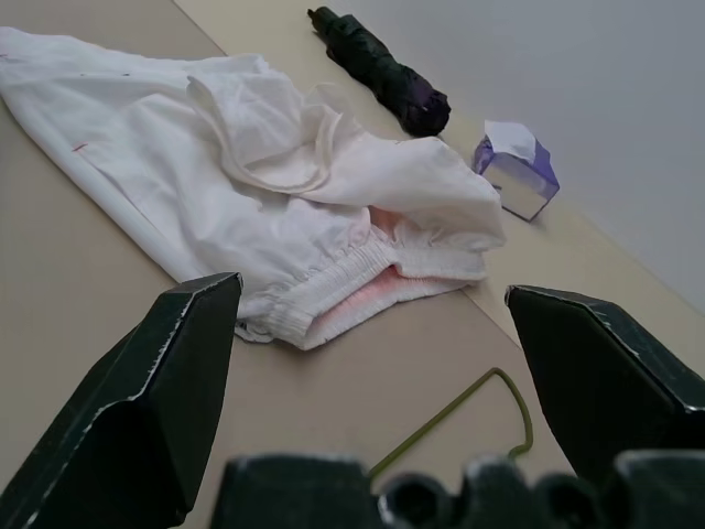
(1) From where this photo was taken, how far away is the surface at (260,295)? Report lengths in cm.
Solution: 25.3 centimetres from the camera.
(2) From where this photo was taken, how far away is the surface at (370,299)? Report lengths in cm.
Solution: 31.1 centimetres from the camera.
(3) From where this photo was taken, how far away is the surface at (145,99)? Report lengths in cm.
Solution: 32.5 centimetres from the camera.
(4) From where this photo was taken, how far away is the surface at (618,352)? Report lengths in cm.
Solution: 6.5 centimetres from the camera.
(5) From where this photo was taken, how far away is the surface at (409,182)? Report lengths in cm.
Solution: 34.0 centimetres from the camera.
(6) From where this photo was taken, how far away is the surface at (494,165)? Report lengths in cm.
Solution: 51.5 centimetres from the camera.
